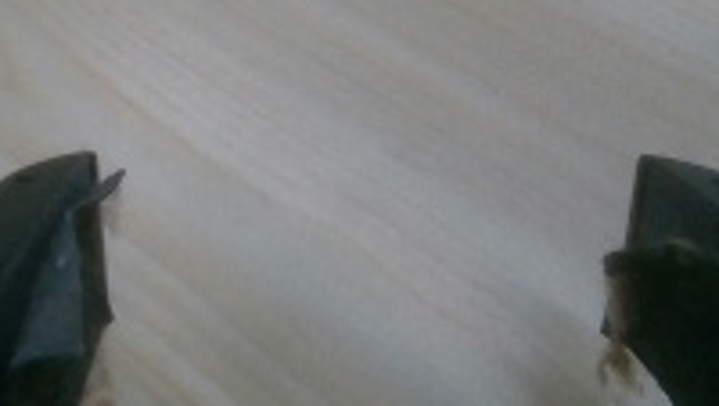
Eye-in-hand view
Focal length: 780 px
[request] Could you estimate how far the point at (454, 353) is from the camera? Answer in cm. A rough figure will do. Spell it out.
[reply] Thirteen centimetres.
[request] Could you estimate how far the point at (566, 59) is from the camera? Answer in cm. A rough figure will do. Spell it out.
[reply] Fifteen centimetres.
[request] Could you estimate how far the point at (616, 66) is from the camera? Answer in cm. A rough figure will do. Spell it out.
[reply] Fifteen centimetres.
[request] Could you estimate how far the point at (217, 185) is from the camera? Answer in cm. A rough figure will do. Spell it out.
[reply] Fourteen centimetres.
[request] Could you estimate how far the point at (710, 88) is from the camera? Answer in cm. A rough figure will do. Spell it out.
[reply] Fifteen centimetres.
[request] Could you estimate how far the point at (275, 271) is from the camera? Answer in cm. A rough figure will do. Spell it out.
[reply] Thirteen centimetres.
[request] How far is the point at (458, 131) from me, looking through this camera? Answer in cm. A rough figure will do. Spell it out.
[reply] Fourteen centimetres.
